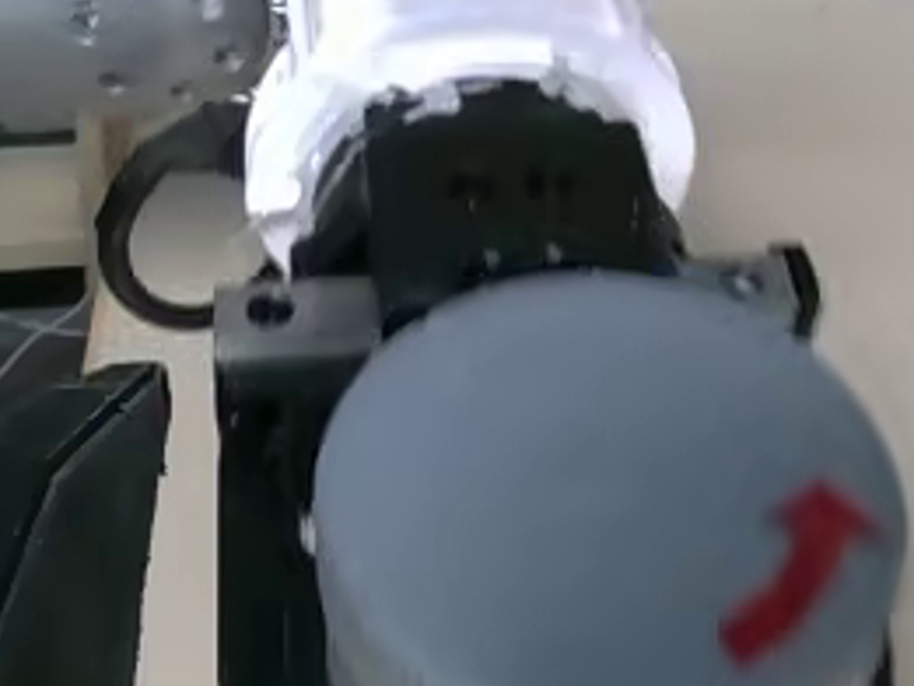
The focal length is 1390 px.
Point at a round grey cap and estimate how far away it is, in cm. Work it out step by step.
Location: (611, 509)
Endpoints: (316, 526), (901, 526)
Size in pixels = 901 - 316 = 585 px
Real size ~ 4.7 cm
Distance = focal length * real size / size in pixels = 1390 * 4.7 / 585 = 11.2 cm
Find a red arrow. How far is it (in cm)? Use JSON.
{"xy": [821, 523], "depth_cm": 11.1}
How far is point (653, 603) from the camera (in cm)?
10.6
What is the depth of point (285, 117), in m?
0.192
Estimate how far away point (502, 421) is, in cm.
11.6
